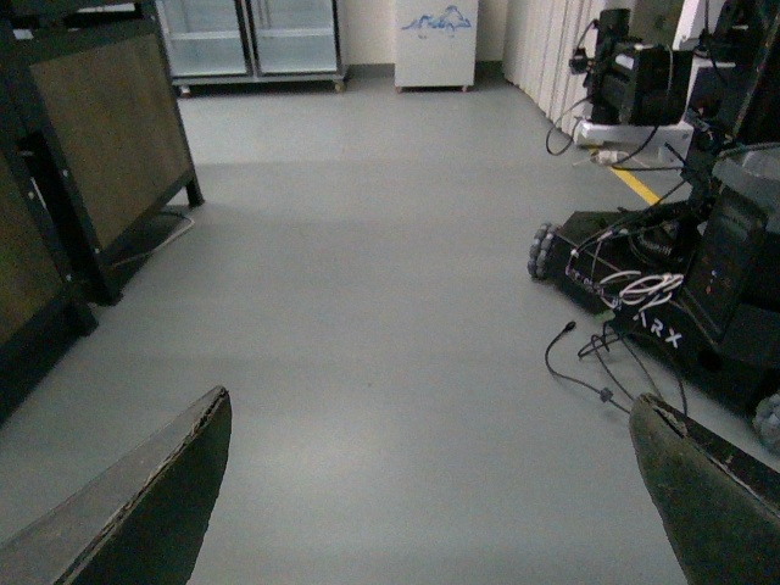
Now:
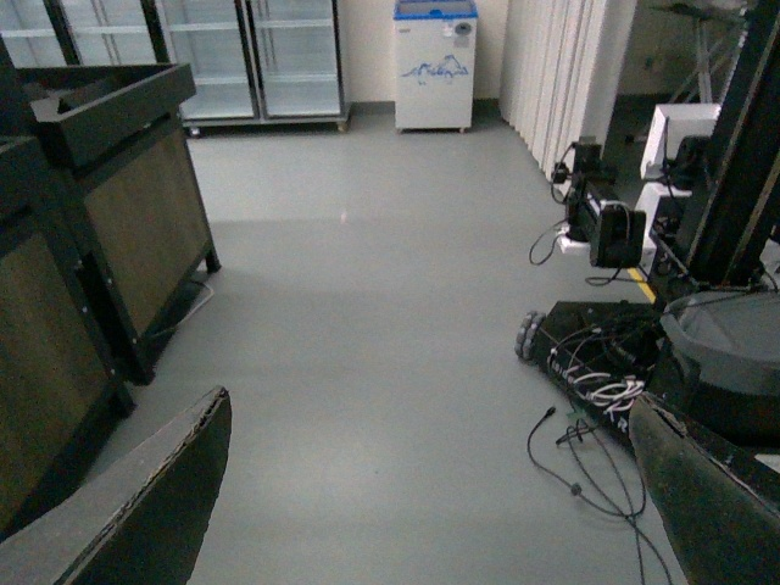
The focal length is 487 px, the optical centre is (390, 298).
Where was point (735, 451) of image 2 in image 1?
on the gripper
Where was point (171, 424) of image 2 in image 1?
on the gripper
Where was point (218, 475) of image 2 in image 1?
on the gripper
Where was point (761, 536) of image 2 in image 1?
on the gripper
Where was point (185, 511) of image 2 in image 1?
on the gripper
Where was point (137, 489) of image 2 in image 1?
on the gripper
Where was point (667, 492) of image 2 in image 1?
on the gripper
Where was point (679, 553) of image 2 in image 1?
on the gripper
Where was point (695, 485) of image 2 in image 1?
on the gripper
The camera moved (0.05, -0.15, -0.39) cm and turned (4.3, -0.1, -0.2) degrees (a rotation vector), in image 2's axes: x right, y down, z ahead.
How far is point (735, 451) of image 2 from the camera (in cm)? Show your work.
Same point in image 1: it moves with the camera, so can't triangulate
Depth ≈ 8.0 cm
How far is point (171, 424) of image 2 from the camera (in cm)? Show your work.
Same point in image 1: it moves with the camera, so can't triangulate
Depth ≈ 8.5 cm
